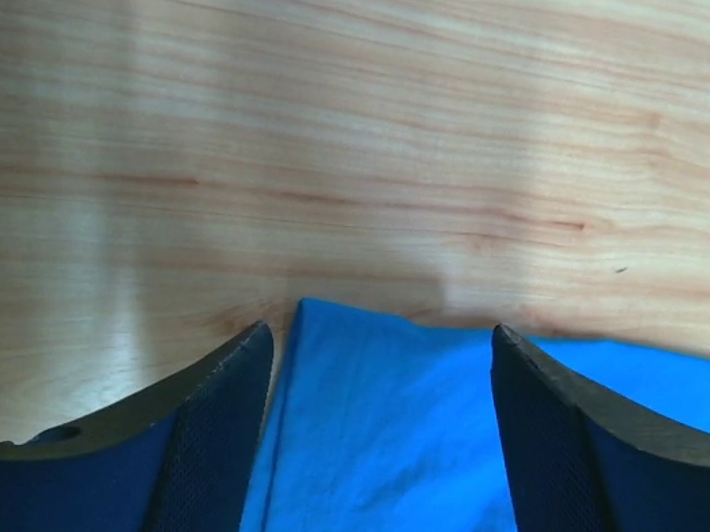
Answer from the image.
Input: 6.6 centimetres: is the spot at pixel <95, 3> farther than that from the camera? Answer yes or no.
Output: Yes.
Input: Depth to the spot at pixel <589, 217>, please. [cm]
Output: Roughly 17.6 centimetres.
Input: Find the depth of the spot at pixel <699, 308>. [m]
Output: Roughly 0.198 metres.
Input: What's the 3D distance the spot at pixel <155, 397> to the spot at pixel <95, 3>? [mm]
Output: Roughly 95 millimetres.
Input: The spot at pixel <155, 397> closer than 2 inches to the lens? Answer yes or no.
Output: No.
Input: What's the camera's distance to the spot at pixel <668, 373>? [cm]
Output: Roughly 19.7 centimetres.
